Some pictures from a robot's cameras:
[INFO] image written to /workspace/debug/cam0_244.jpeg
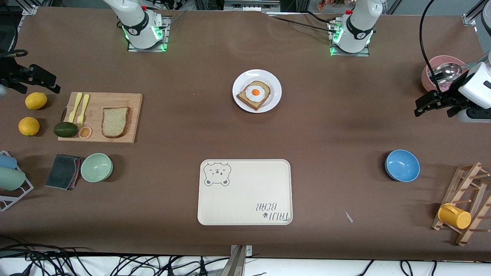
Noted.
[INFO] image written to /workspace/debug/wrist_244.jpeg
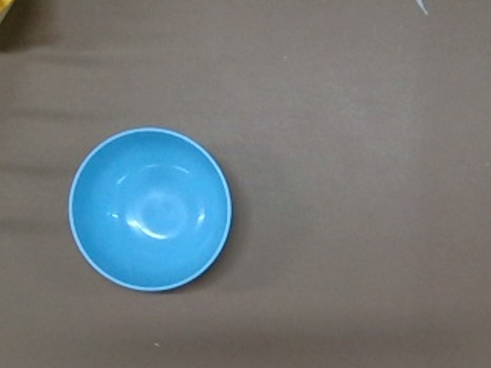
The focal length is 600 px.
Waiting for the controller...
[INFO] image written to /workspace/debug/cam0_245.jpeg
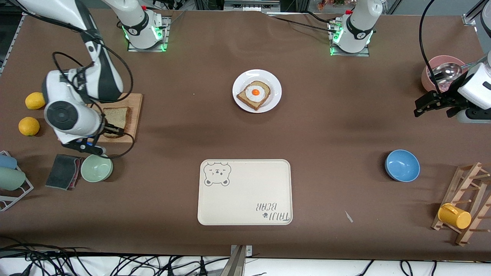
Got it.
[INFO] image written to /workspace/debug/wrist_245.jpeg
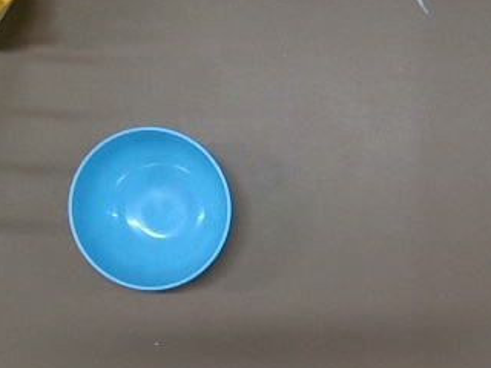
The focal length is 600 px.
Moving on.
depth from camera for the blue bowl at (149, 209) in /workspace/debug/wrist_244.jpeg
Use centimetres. 53.2cm
